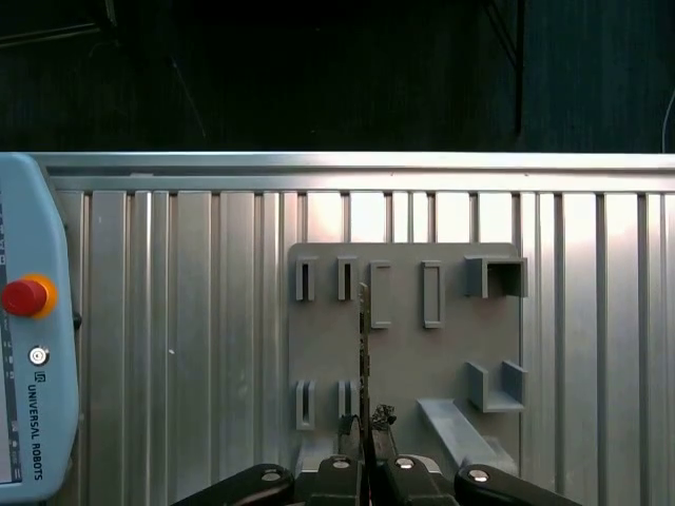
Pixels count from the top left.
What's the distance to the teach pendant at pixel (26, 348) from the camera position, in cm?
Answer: approximately 34.4 centimetres
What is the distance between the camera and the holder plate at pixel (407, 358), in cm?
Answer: approximately 37.6 centimetres
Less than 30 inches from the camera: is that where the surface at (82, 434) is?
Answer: yes
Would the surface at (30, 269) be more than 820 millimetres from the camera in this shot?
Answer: no
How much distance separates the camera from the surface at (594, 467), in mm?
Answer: approximately 381 millimetres
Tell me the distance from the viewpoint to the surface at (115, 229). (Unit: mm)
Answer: approximately 382 millimetres
